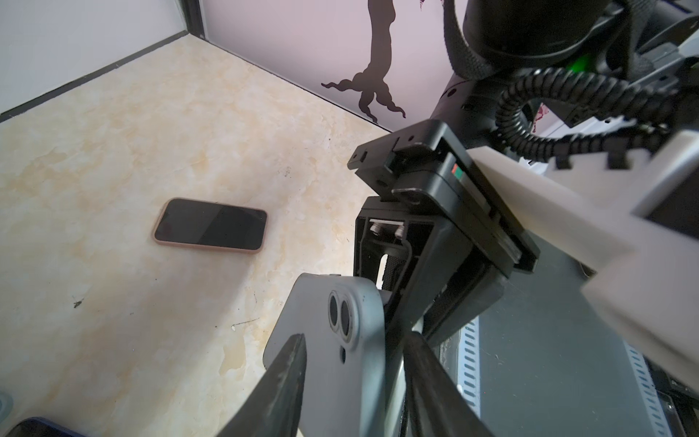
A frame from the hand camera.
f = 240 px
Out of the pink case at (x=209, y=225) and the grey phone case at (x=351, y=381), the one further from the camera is the pink case.
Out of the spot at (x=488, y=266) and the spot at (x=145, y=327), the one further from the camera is the spot at (x=145, y=327).
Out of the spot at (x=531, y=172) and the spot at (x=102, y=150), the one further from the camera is the spot at (x=102, y=150).
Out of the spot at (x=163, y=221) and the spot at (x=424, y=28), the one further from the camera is the spot at (x=424, y=28).
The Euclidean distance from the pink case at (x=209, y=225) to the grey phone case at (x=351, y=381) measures 36.3 centimetres.
